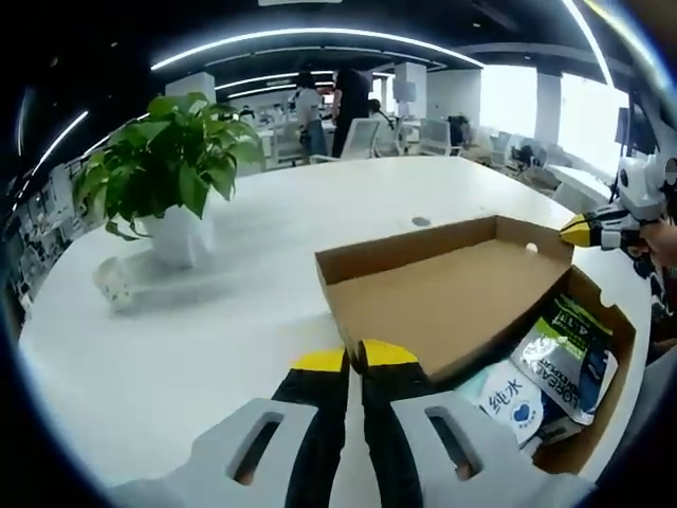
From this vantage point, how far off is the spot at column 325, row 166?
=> ~853 mm
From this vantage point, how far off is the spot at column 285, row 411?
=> ~55 mm
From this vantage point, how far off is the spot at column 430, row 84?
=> ~4990 mm
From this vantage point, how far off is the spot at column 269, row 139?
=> ~2740 mm
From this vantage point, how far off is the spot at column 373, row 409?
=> ~59 mm
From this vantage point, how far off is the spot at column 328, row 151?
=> ~2601 mm
